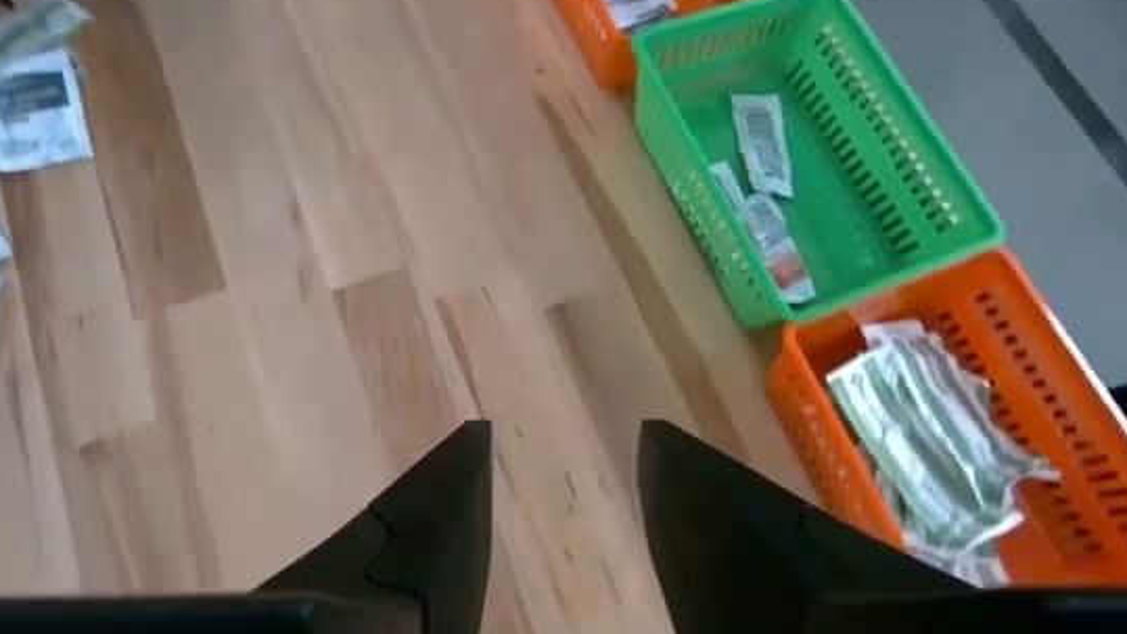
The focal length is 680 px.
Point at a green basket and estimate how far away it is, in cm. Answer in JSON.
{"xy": [889, 214], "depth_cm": 32.9}
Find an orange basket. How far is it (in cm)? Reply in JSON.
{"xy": [1090, 538], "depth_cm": 28.0}
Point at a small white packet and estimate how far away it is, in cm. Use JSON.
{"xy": [21, 109], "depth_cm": 33.5}
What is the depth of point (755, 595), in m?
0.066
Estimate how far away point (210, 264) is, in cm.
31.8
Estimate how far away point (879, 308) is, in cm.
29.1
